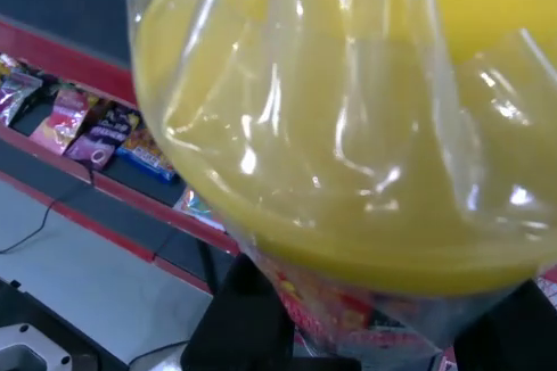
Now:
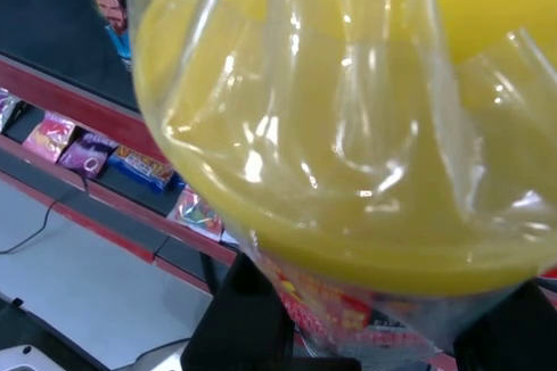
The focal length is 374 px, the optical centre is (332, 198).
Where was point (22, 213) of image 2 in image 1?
[21, 213]
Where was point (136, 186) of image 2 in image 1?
[143, 177]
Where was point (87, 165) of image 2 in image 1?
[94, 157]
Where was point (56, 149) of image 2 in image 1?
[63, 142]
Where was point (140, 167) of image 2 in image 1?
[147, 159]
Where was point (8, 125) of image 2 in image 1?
[16, 119]
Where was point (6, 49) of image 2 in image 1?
[33, 23]
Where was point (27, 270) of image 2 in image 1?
[24, 270]
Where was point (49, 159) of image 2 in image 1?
[56, 152]
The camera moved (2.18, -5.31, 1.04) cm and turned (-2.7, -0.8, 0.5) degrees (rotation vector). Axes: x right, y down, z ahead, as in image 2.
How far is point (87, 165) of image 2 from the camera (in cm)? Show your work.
In image 1: (94, 157)
Lens distortion: small
With the camera's turn undone = (94, 157) rotated by (2.7, 0.8, -0.5) degrees = (99, 142)
Disparity in y = 142 - 165 = -23 px
Pixels from centre = 142 - 198 = -56 px
Depth = (focal length * move down - pixels from centre * move ahead) / disparity = (374 * (-5.31) - (-56) * 1.04) / (-23) = (-1985.94 - (-58.24)) / (-23) = -1927.7 / (-23) = 83.8 cm
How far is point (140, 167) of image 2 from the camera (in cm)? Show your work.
In image 1: (147, 159)
Lens distortion: small
With the camera's turn undone = (147, 159) rotated by (2.7, 0.8, -0.5) degrees = (152, 143)
Disparity in y = 143 - 167 = -24 px
Pixels from centre = 143 - 198 = -55 px
Depth = (focal length * move down - pixels from centre * move ahead) / disparity = (374 * (-5.31) - (-55) * 1.04) / (-24) = (-1985.94 - (-57.2)) / (-24) = -1928.74 / (-24) = 80.4 cm
